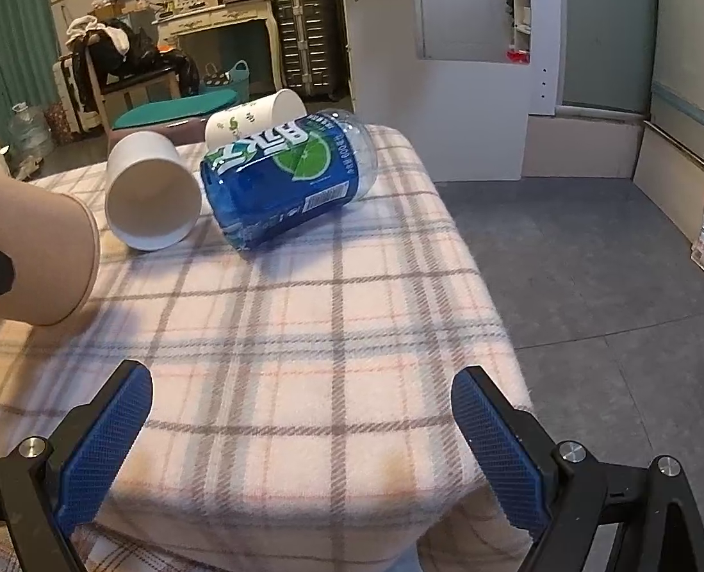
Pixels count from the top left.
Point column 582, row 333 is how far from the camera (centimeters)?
83.1 cm
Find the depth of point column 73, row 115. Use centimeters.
213.3 cm
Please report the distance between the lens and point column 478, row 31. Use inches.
45.2 in
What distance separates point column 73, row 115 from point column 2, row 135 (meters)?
1.073 m
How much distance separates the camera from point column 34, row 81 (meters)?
2.210 m
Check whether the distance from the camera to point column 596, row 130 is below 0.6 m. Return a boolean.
false
